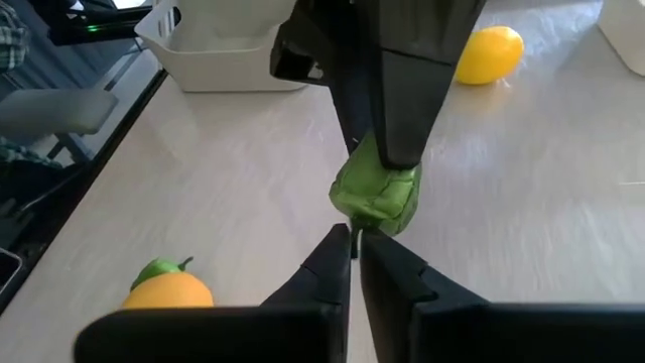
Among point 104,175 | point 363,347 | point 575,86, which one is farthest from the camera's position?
point 104,175

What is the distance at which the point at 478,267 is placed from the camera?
0.221 m

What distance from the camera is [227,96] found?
1.301 feet

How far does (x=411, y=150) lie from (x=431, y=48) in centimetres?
3.2

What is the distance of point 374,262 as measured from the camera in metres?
0.084

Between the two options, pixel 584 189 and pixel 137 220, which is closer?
pixel 584 189

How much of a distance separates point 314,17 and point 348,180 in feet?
0.257

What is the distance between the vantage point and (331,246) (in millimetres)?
86

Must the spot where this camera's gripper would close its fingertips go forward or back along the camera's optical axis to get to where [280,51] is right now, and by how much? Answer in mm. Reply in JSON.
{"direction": "forward", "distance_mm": 54}

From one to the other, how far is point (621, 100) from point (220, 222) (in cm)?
37.3

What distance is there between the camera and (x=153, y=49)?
1.177 ft

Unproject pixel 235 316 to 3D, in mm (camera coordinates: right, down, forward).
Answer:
(-10, 14, 34)

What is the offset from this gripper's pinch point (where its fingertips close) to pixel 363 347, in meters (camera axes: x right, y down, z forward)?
(0.011, 0.084, 0.093)

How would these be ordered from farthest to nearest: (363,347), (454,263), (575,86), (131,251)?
(575,86)
(131,251)
(454,263)
(363,347)

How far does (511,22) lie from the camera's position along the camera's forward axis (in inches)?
15.65

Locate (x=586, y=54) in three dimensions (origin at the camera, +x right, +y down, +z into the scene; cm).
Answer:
(26.8, -13.2, 33.8)

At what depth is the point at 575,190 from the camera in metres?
0.245

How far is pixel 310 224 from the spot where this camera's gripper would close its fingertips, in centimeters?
15.7

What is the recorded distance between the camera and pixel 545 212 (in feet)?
0.781

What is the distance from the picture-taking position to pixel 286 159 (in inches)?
12.31

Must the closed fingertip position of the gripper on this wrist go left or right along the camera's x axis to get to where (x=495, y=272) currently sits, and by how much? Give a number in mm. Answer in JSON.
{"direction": "right", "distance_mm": 101}

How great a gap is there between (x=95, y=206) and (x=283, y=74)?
26.0cm

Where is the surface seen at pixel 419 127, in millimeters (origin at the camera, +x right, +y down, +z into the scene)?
(29, -17, 104)

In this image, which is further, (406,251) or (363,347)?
(363,347)

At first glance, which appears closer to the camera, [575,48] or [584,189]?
[584,189]

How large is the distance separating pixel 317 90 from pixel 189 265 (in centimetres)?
22.8

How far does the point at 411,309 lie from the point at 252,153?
284mm
